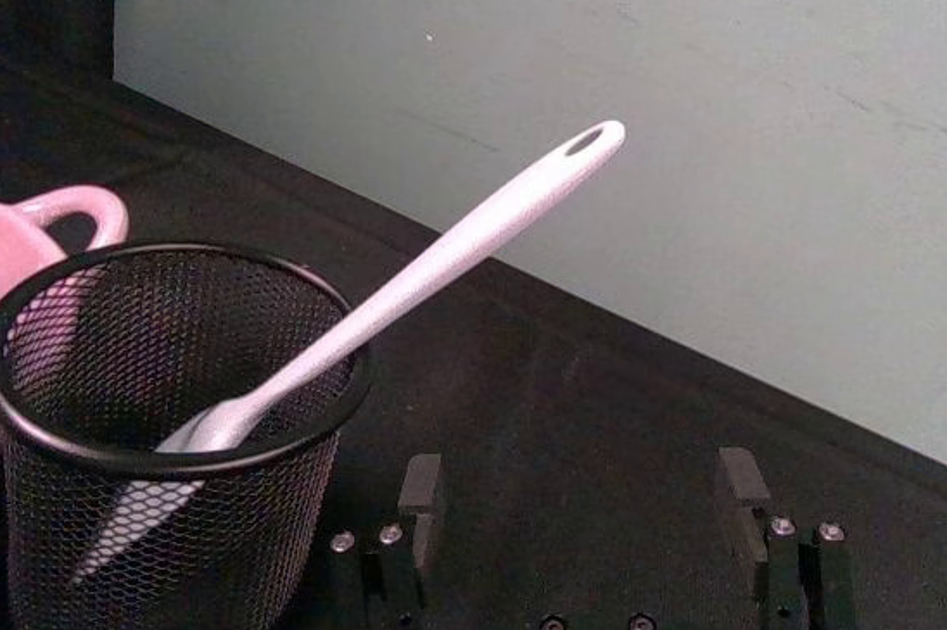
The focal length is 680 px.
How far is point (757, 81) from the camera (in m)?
0.666
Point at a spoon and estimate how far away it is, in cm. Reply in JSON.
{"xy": [571, 170], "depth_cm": 17.4}
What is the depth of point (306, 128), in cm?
83.7
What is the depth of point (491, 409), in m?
0.344
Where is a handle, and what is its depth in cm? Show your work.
Pixel: (90, 201)
Opposite edges: (40, 195), (126, 231)
Size in pixels = √((126 - 40)² + (231 - 195)²) = 93 px
Physical size ≈ 3.4 cm
Depth = focal length × physical size / size in pixels = 680 × 3.4 / 93 = 24.9 cm
